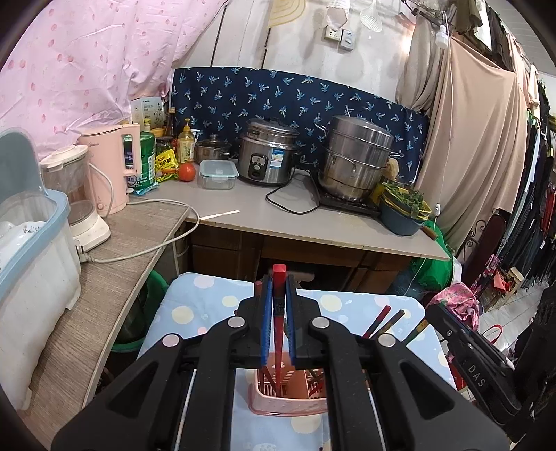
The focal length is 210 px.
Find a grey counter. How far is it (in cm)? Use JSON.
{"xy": [278, 215], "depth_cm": 71.7}
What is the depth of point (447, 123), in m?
0.78
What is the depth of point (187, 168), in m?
0.78
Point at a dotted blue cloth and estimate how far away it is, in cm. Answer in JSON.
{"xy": [195, 312], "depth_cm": 38.8}
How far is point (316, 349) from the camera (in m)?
0.07
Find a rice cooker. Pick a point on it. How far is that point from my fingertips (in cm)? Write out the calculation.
Where the fingertips would meet: at (278, 280), depth ~ 13.1 cm
Rice cooker: at (268, 152), depth ~ 80.1 cm
Ahead = object depth - fingertip depth = 80.1 - 13.1 = 67.0 cm
Right of the fingertips ~ -4.2 cm
Down from the fingertips ~ -31.8 cm
Straight-line distance = sqrt(ahead**2 + right**2 + down**2) = sqrt(67.0**2 + (-4.2)**2 + (-31.8)**2) = 74.3 cm
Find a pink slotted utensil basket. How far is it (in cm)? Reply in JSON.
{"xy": [288, 399], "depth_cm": 17.0}
